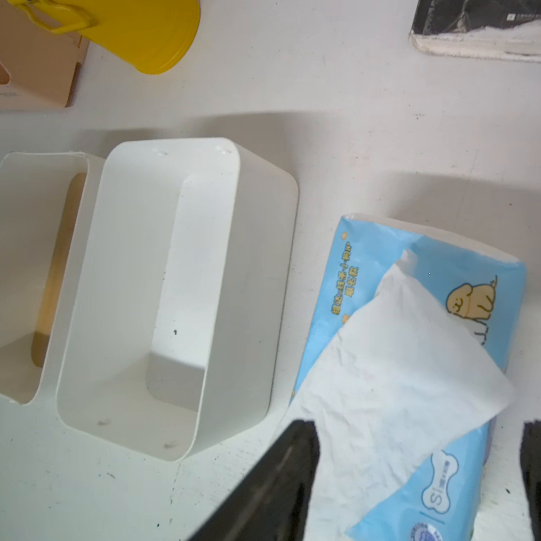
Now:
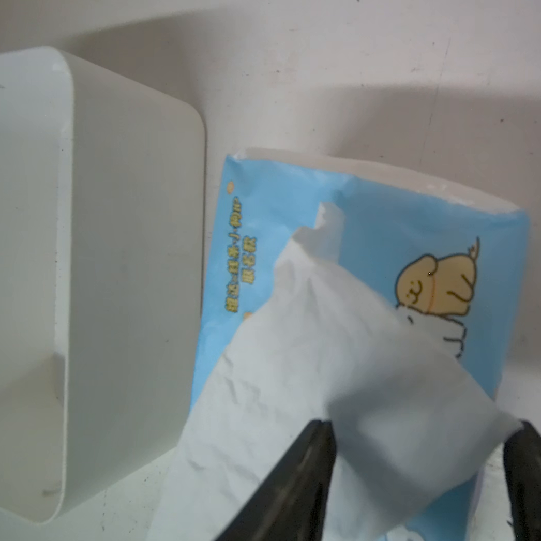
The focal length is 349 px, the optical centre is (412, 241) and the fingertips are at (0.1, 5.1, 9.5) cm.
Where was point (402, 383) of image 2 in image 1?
[448, 357]
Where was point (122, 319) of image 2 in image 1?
[242, 319]
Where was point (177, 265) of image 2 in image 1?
[274, 285]
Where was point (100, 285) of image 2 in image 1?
[234, 294]
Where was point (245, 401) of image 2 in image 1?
[347, 364]
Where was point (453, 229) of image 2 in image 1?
[481, 270]
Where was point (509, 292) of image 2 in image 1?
[513, 308]
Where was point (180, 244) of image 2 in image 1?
[277, 270]
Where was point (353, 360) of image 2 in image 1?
[418, 340]
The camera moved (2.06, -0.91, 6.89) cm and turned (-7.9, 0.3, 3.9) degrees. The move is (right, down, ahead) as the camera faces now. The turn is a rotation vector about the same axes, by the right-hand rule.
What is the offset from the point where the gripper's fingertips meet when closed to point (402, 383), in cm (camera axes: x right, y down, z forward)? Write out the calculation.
In image 1: (448, 357)
Lens distortion: small
Without the rotation = (448, 357) rotated by (7.9, -0.3, -3.9) degrees = (451, 303)
Parallax in y = 303 - 383 = -80 px
Pixels from centre = 303 - 241 = 62 px
Depth = (focal length * move down - pixels from centre * move ahead) / parallax = (349 * (-0.91) - 62 * 6.89) / (-80) = (-317.59 - 427.18) / (-80) = -744.77 / (-80) = 9.3 cm
Right of the camera ~ -0.3 cm
Down from the camera ~ 3.5 cm
Offset = (right, down, depth) - fingertips = (-0.3, 3.5, 9.3) - (0.1, 5.1, 9.5) = (-0.4, -1.6, -0.2) cm
Is that point where the fingertips would close? maybe
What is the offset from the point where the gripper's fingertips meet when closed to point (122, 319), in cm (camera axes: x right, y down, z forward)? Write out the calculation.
In image 1: (242, 319)
Lens distortion: small
Without the rotation = (242, 319) rotated by (7.9, -0.3, -3.9) degrees = (248, 281)
Parallax in x = 248 - 122 = 126 px
Pixels from centre = 248 - 412 = -164 px
Depth = (focal length * move right - pixels from centre * move ahead) / parallax = (349 * 2.06 - (-164) * 6.89) / 126 = (718.94 - (-1129.96)) / 126 = 1848.9 / 126 = 14.7 cm
Right of the camera ~ -12.3 cm
Down from the camera ~ 3.1 cm
Offset = (right, down, depth) - fingertips = (-12.3, 3.1, 14.7) - (0.1, 5.1, 9.5) = (-12.4, -2.0, 5.2) cm
Is that point where the fingertips would close? no
